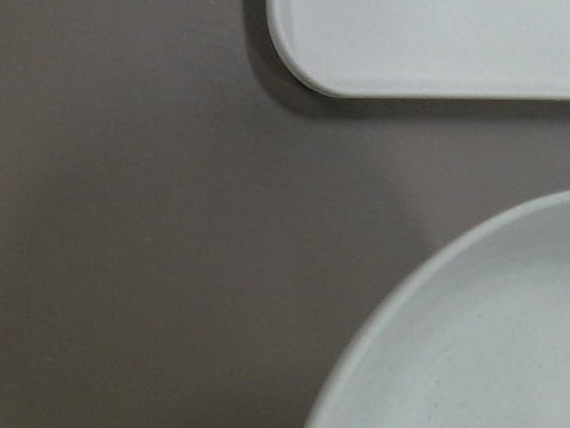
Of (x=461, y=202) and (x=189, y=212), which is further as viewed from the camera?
(x=461, y=202)

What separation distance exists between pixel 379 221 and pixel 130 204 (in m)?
0.116

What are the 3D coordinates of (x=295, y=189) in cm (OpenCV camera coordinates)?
(0.5, -1.1, 27.3)

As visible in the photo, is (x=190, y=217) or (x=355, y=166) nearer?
(x=190, y=217)

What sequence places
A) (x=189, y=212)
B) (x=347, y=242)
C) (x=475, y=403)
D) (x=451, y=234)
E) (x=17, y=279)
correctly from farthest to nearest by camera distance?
(x=451, y=234), (x=347, y=242), (x=189, y=212), (x=17, y=279), (x=475, y=403)

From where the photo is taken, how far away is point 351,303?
280 millimetres

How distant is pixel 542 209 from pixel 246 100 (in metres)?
0.127

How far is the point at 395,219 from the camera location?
0.295m

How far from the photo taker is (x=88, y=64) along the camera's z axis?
238 mm

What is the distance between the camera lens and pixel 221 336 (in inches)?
9.90

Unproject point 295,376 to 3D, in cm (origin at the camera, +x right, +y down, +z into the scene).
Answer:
(0.5, 7.0, 26.4)

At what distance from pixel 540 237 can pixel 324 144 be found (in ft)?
0.361

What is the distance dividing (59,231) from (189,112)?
7.2 cm

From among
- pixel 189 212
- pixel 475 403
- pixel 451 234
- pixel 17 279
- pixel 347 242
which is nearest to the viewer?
pixel 475 403

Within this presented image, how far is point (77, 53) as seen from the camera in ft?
0.775

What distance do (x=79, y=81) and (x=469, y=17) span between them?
19.8cm

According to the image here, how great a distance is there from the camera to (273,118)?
0.271 metres

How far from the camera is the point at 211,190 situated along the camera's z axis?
0.839ft

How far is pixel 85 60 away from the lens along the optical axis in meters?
0.237

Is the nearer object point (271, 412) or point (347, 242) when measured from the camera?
point (271, 412)

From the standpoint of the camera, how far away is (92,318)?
0.753 ft

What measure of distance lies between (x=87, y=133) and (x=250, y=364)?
4.50 inches

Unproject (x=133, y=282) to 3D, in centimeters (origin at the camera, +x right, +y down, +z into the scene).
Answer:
(-5.9, 2.7, 23.8)
